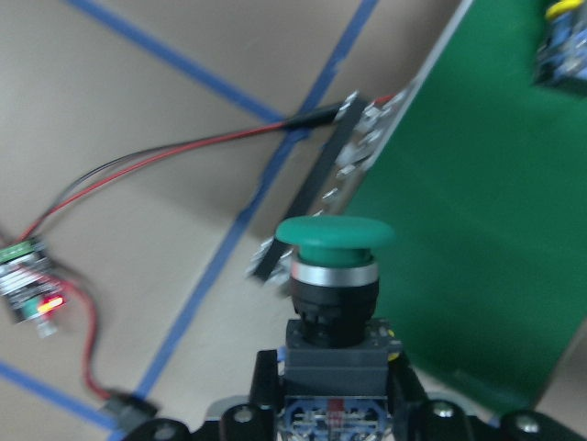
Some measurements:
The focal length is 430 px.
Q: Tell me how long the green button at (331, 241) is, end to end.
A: 3.4 centimeters.
